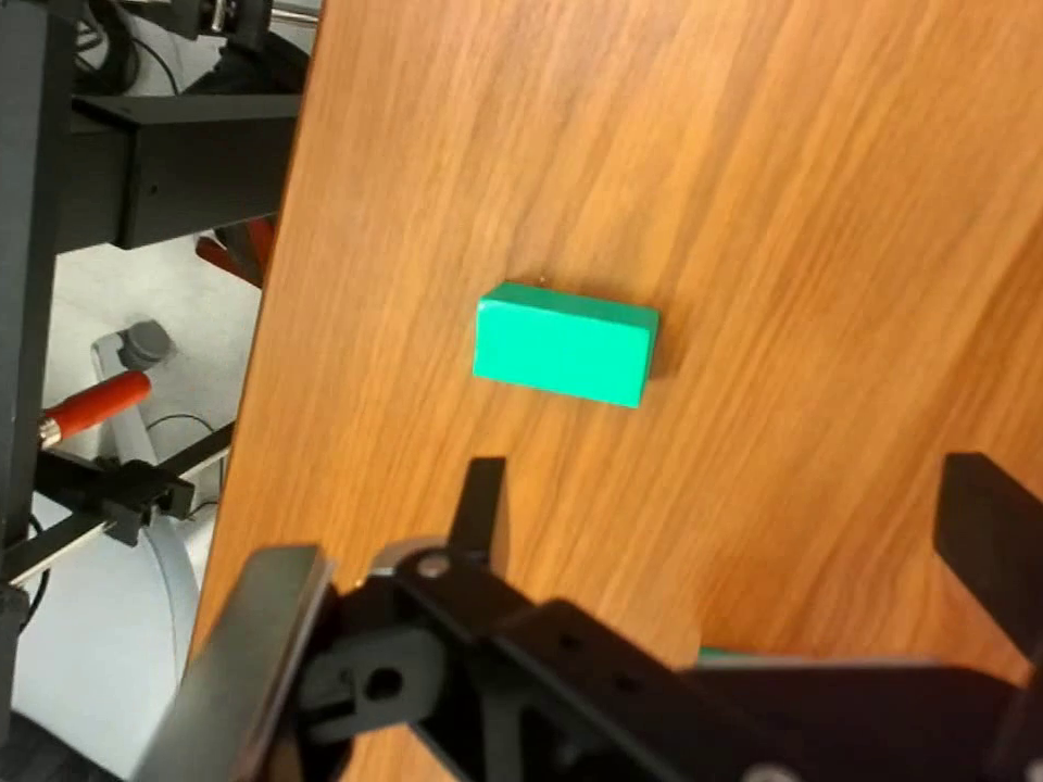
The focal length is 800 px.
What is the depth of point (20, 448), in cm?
35.3
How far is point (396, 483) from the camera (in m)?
0.34
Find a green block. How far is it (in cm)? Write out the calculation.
Location: (566, 343)
Edge pixels: (477, 326), (650, 360)
Size in the image = sqrt((650 - 477)^2 + (360 - 326)^2) = 176 px
Actual size ≈ 6.1 cm
Distance from the camera = focal length * actual size / size in the image = 800 * 6.1 / 176 = 27.7 cm
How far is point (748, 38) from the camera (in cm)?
25.1
